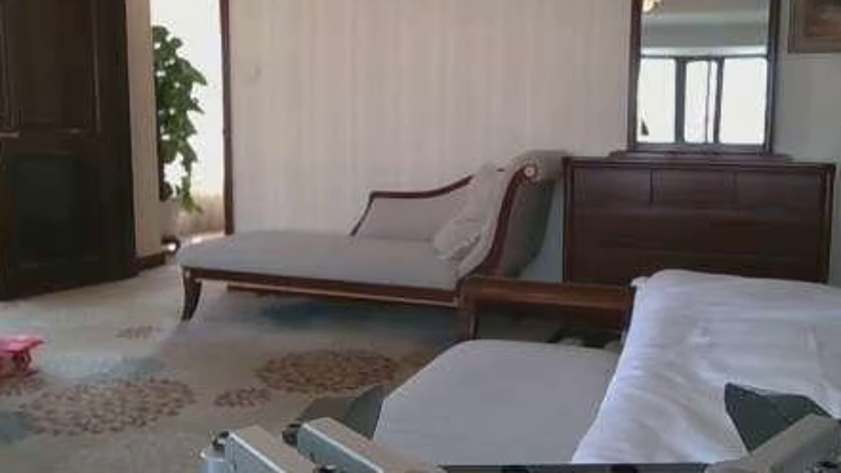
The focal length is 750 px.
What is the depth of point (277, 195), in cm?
440.0
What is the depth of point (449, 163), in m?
4.086
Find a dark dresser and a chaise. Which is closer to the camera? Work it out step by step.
Dark dresser: pixel (725, 216), depth ≈ 323.6 cm
Chaise: pixel (416, 245), depth ≈ 380.5 cm
Compare the depths: 323.6 < 380.5
Closer: dark dresser
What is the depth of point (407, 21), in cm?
406.7
